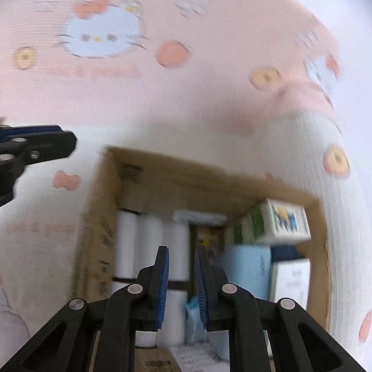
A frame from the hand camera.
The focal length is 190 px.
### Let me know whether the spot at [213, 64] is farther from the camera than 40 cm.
no

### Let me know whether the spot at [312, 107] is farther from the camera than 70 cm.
no

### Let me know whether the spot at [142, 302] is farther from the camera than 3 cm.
yes

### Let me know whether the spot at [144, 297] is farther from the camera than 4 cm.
yes

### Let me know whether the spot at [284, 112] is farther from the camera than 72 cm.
no

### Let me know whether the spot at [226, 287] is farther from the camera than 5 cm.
yes

